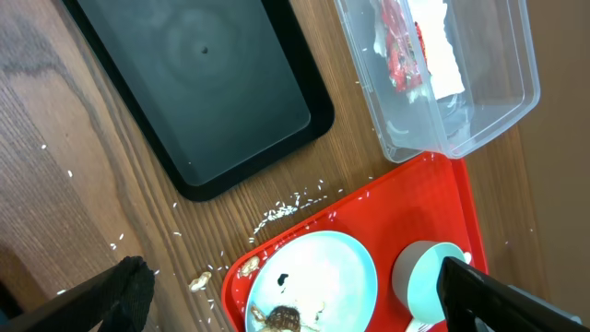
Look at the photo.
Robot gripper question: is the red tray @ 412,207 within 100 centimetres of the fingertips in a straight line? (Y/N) Y
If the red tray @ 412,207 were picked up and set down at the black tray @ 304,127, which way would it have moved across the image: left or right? left
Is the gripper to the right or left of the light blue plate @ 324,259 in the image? left
